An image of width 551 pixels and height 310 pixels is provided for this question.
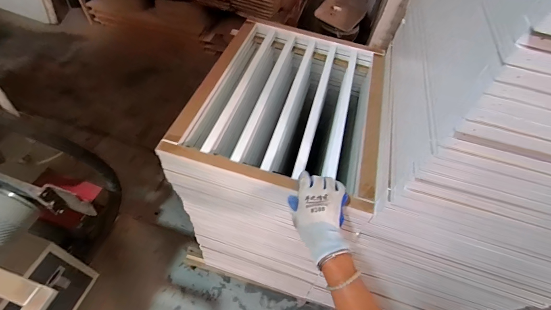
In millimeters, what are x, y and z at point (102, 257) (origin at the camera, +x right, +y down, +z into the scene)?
(-894, 531, 1479)

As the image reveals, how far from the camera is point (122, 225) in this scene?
1.549 meters

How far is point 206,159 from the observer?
62.4cm

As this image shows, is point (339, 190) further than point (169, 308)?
No

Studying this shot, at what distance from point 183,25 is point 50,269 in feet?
7.291

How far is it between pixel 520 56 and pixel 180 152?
56.7 centimetres

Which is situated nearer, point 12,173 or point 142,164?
point 12,173

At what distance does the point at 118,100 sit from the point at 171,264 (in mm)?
1554

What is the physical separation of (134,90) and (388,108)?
2.244 metres

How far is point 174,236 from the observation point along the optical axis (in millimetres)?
1519

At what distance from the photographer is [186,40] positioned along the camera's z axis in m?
2.569

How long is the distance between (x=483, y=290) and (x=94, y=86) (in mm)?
2722

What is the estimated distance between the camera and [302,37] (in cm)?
97.5

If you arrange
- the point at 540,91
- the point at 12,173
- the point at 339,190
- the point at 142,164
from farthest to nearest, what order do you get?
the point at 142,164, the point at 12,173, the point at 339,190, the point at 540,91

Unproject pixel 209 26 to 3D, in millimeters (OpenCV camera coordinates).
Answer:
(-585, -1135, 2512)

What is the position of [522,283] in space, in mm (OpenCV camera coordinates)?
(645, 335, 751)

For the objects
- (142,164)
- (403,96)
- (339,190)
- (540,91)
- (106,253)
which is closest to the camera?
(540,91)

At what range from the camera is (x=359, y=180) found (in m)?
0.631

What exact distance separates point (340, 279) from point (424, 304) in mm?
840

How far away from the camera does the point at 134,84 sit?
2375mm

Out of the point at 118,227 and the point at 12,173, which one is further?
the point at 118,227

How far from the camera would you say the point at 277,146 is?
65.8 centimetres

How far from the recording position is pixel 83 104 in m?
2.276
